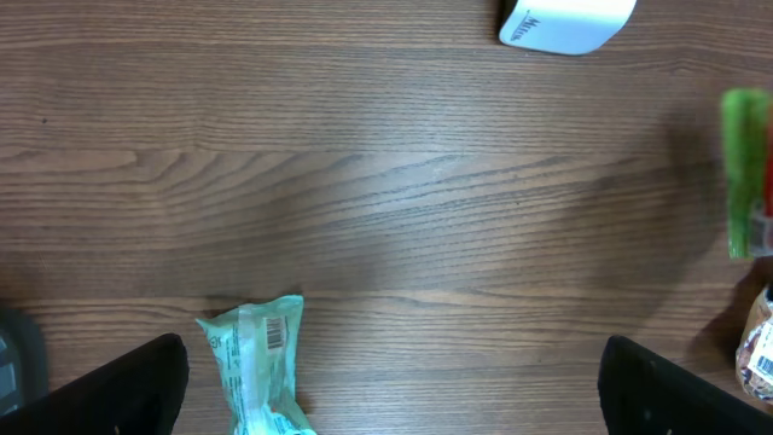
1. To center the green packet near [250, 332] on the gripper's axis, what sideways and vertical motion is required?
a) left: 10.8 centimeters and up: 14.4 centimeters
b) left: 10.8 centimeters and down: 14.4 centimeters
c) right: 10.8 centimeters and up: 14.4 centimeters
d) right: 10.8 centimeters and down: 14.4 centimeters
b
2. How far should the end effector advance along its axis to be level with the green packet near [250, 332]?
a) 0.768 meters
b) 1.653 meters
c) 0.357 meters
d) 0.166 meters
d
